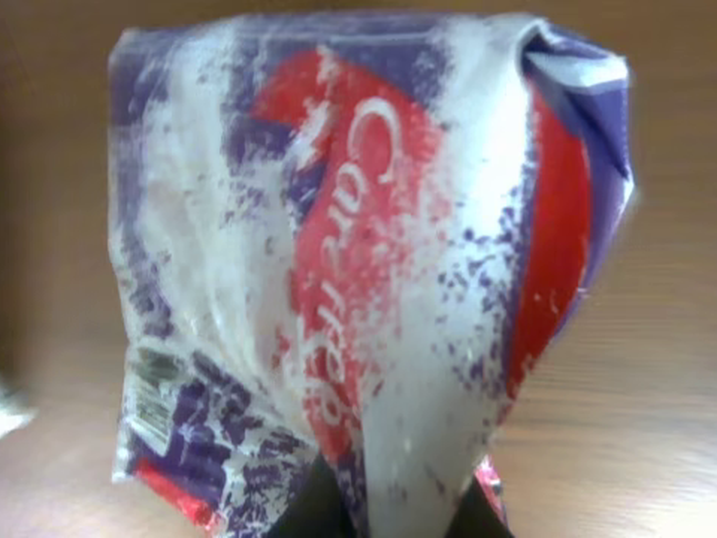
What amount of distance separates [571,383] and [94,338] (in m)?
0.247

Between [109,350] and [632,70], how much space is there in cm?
28.9

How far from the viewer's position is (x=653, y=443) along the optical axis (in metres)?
0.198

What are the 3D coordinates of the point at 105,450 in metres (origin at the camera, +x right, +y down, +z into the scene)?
(-0.142, 0.102, 0.278)

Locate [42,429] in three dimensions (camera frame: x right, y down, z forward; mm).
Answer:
(-183, 93, 289)

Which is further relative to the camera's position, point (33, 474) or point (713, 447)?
point (33, 474)

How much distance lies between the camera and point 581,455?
0.207m

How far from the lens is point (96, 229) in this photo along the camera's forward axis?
267 millimetres

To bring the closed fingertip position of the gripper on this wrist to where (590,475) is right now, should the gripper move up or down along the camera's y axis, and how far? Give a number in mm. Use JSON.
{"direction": "down", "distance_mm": 56}

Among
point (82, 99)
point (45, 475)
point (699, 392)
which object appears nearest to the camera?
point (699, 392)

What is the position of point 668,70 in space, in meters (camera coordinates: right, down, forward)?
(0.123, -0.079, 0.185)

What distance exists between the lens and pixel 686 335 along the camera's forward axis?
0.192 meters

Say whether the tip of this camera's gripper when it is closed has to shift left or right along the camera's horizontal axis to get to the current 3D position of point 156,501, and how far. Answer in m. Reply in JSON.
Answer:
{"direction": "left", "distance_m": 0.116}

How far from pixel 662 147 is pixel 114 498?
1.078 ft

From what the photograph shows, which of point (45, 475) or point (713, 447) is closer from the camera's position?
point (713, 447)

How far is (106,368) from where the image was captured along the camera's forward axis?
0.273m

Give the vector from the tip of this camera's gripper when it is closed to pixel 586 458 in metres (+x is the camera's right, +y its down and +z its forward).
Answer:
(0.095, 0.048, 0.112)

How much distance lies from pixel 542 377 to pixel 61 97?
283 mm

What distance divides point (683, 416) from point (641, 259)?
68mm

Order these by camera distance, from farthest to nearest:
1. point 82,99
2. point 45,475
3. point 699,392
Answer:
1. point 45,475
2. point 82,99
3. point 699,392

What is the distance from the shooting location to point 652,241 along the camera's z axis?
19.2 centimetres

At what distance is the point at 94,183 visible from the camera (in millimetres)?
265

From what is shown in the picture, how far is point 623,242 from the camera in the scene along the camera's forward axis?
0.195 m

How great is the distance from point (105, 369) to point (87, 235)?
7.4cm

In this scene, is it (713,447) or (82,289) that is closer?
(713,447)

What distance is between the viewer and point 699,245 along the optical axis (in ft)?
0.614

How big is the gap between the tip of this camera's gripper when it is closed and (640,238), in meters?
0.156
